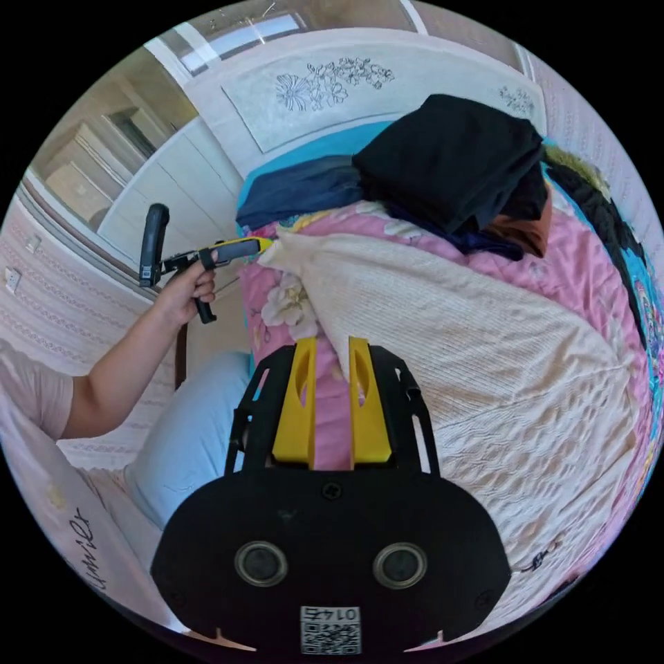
1. Estimate the real-world distance between point (236, 281) and point (373, 422). [millimeters] Answer in JSON.
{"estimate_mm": 1437}
2. Estimate the real-world distance between point (446, 400) and point (431, 189). [millimeters] Answer in JSON.
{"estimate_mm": 256}
3. Estimate the real-world distance between point (368, 261) and point (276, 174). [millimeters] Answer in JSON.
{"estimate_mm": 467}
4. What's farther from the viewpoint: point (276, 174) or point (368, 261)? Answer in JSON.
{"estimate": "point (276, 174)"}
5. Find the distance between point (431, 189) and the camera. [millimeters] Answer in JSON.
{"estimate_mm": 183}
6. Of point (236, 281) and point (373, 422), which has the smaller depth? Answer in JSON.
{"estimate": "point (373, 422)"}
7. Point (446, 400) or point (320, 296): which one is nearer the camera? Answer in JSON.
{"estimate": "point (446, 400)"}
